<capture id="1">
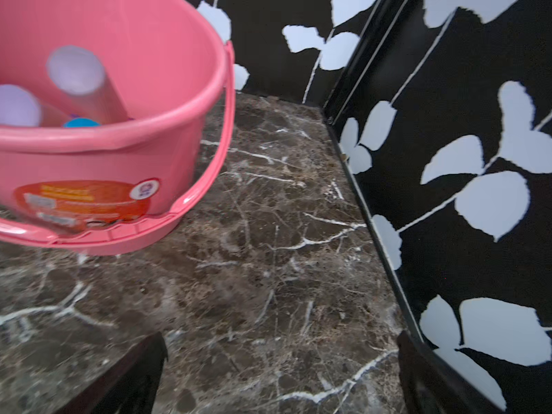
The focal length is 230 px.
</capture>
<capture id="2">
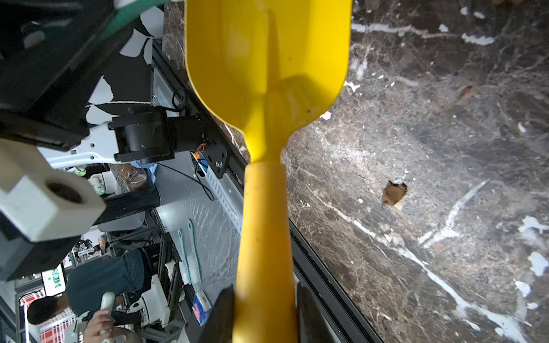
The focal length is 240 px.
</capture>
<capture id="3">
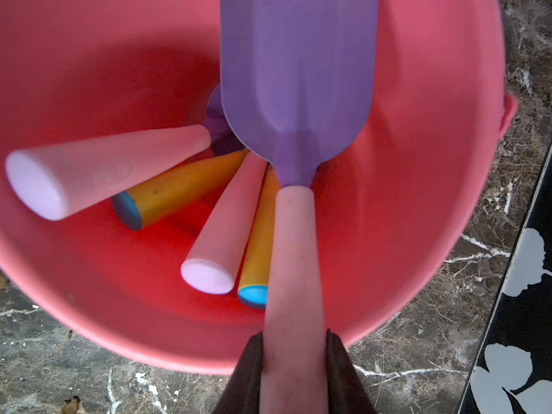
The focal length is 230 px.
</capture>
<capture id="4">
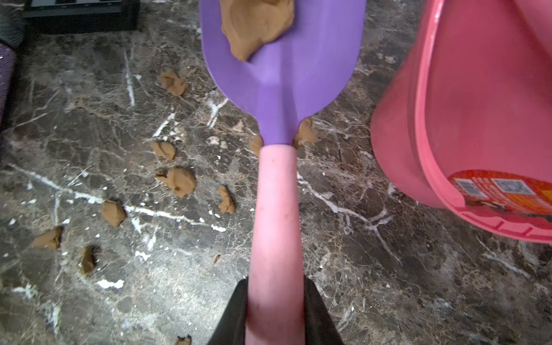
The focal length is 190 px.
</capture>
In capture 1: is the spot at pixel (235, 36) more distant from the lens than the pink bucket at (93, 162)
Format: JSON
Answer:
{"value": true}
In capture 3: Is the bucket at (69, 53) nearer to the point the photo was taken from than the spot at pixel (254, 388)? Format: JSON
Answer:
{"value": false}
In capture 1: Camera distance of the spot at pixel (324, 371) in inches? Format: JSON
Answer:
{"value_in": 10.1}
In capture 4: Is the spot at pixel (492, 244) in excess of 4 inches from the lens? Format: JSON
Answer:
{"value": true}
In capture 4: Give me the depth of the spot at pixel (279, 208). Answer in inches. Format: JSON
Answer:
{"value_in": 3.1}
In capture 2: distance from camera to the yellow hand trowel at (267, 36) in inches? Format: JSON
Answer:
{"value_in": 4.0}
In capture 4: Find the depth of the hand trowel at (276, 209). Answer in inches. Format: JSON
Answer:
{"value_in": 3.1}
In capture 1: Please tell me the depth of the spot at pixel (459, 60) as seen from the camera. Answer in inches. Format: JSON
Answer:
{"value_in": 13.3}
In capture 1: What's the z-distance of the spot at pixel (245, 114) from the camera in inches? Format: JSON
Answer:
{"value_in": 17.8}
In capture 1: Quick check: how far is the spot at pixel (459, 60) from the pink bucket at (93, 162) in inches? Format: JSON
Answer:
{"value_in": 17.9}
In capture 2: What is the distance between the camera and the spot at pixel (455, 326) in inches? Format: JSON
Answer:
{"value_in": 8.2}
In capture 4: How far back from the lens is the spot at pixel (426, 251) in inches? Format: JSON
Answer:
{"value_in": 8.4}
